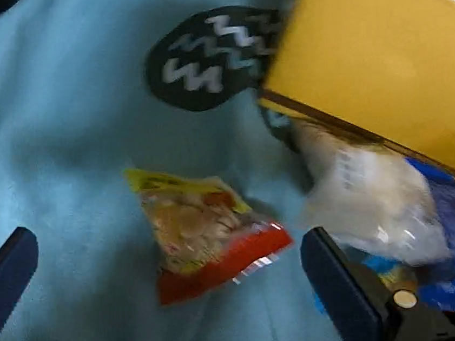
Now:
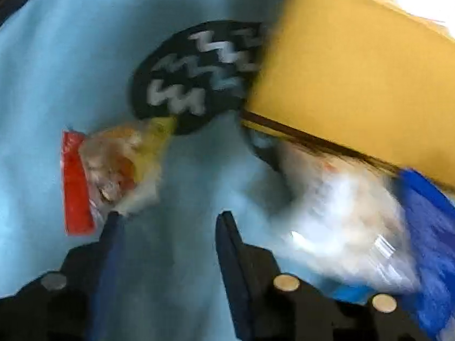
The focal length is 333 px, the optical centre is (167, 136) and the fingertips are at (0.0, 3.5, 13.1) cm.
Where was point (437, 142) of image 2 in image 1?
[453, 124]
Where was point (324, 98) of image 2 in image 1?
[344, 73]
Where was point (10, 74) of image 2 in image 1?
[25, 47]
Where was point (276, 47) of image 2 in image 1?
[297, 19]
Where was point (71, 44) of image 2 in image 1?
[88, 22]
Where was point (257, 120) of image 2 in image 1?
[274, 99]
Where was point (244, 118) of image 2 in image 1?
[261, 96]
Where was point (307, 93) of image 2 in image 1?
[327, 68]
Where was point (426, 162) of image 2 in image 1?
[441, 147]
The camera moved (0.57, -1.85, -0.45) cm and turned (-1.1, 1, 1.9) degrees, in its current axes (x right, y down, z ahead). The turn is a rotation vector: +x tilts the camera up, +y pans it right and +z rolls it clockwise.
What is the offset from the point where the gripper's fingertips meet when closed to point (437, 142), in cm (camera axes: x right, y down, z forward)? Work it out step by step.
Same point in image 1: (453, 124)
Lens distortion: too large to triangulate
Depth: about 14.3 cm
Right of the camera: about 15.3 cm
Down from the camera: about 0.4 cm
Offset = (right, down, depth) - fingertips = (15.3, 0.4, 14.3) - (0.0, 3.5, 13.1) = (15.3, -3.1, 1.2) cm
Between the fingers? no
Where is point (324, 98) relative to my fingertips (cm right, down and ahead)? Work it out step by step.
Same point in image 1: (344, 73)
Lens distortion: too large to triangulate
Depth: about 15.7 cm
Right of the camera: about 8.1 cm
Down from the camera: about -2.0 cm
Offset = (right, down, depth) - fingertips = (8.1, -2.0, 15.7) - (0.0, 3.5, 13.1) = (8.1, -5.5, 2.6) cm
Between the fingers? no
